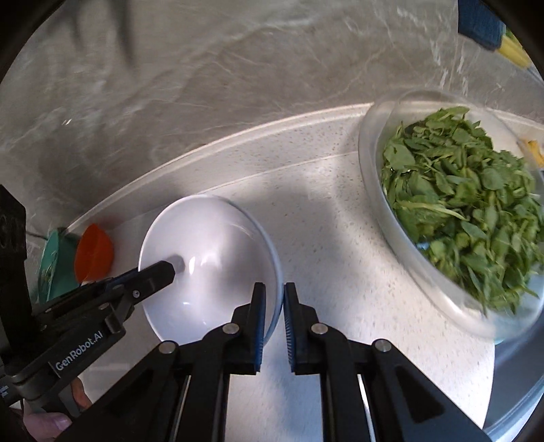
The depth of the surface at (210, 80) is 0.147 metres.
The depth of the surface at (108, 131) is 0.161 metres.
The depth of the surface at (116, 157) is 0.200 metres.
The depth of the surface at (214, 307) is 0.166 metres.
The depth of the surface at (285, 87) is 0.165 metres.
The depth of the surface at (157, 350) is 0.060 metres.
